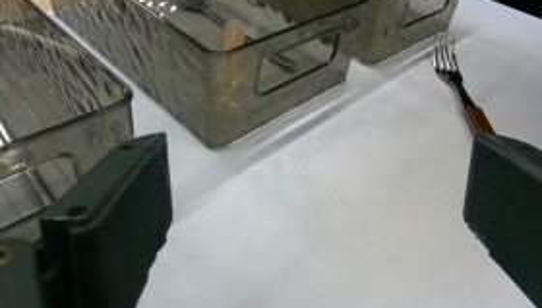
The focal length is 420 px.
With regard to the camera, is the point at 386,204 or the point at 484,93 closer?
the point at 386,204

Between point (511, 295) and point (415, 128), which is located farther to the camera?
point (415, 128)

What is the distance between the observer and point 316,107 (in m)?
0.335

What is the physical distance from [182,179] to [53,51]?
11.6cm

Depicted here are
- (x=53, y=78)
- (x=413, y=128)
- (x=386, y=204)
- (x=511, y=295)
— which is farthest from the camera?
(x=413, y=128)

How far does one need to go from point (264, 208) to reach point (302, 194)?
0.028 metres

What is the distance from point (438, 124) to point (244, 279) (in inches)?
8.06

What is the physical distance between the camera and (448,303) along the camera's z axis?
0.222m

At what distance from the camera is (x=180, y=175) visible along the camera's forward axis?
0.271 metres

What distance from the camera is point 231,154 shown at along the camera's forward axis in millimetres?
288

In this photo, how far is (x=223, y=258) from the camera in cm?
23.1

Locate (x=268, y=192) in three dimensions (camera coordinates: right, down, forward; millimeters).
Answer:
(-1, 24, 267)

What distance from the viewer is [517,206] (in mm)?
81

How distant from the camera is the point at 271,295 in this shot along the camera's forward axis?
218 millimetres

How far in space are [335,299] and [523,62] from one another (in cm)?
35.0

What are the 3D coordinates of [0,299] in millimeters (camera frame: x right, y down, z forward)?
(-34, 18, 55)

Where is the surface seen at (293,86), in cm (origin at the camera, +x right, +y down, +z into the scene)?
(1.7, -5.0, 30.7)

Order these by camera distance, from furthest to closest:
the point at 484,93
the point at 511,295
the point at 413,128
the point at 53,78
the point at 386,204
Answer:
the point at 484,93 > the point at 413,128 > the point at 53,78 > the point at 386,204 > the point at 511,295

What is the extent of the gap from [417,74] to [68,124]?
308 millimetres

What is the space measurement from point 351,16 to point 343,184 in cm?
12.8

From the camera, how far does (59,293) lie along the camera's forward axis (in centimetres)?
6.7

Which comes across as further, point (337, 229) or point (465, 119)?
point (465, 119)

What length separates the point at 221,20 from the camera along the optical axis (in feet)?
1.387
